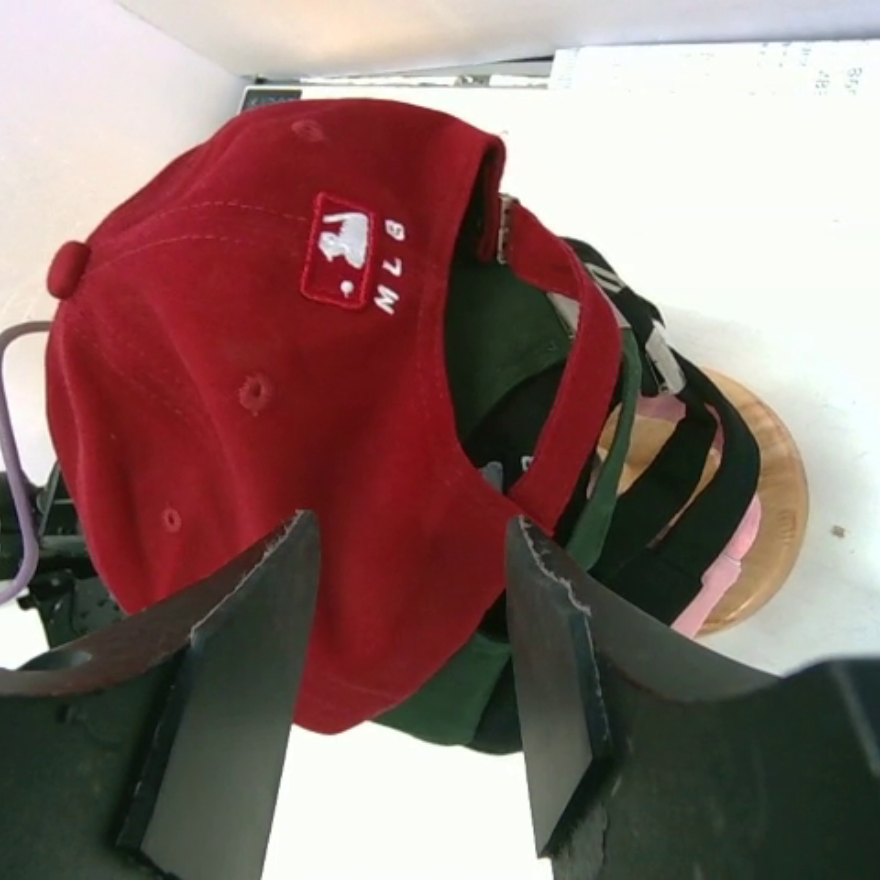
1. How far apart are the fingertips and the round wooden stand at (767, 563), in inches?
10.5 inches
